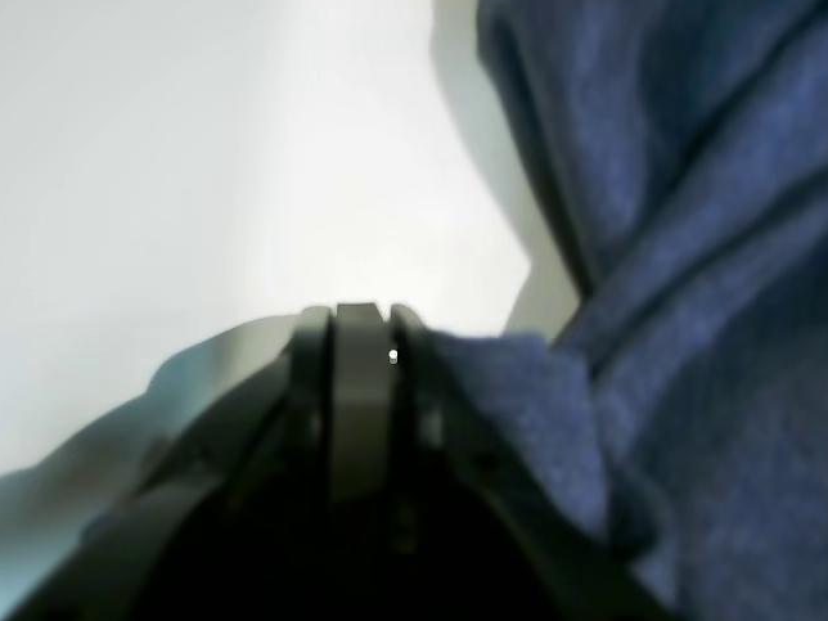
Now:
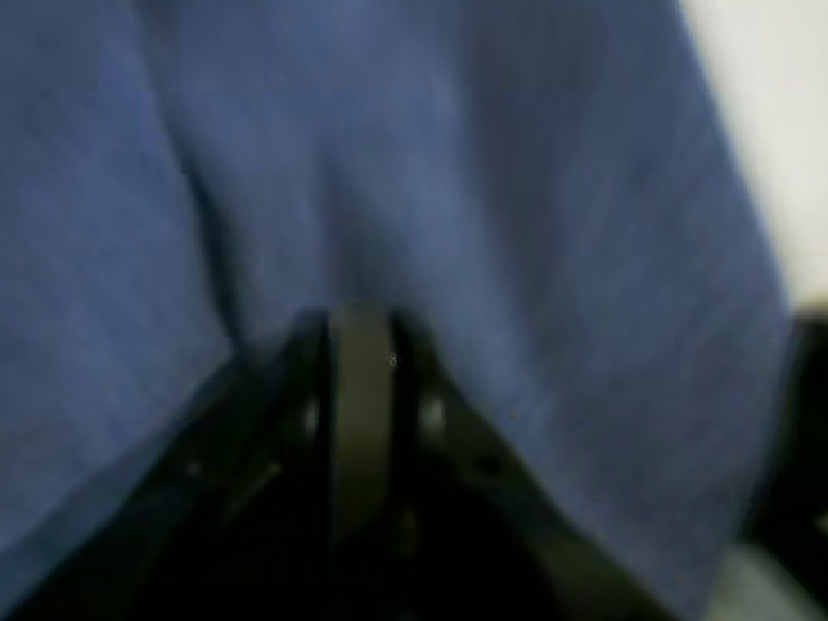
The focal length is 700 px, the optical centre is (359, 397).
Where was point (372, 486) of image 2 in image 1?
moved
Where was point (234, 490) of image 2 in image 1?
on the gripper
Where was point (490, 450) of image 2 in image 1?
on the gripper
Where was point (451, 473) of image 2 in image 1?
on the gripper
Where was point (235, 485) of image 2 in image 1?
on the gripper
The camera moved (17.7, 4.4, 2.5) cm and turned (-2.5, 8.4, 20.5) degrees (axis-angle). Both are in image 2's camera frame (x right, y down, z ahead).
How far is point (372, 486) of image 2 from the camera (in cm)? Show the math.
Same point in image 1: it moved, so can't triangulate
Depth ≈ 10.1 cm
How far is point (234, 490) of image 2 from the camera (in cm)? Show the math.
Same point in image 1: it moves with the camera, so can't triangulate
Depth ≈ 8.0 cm
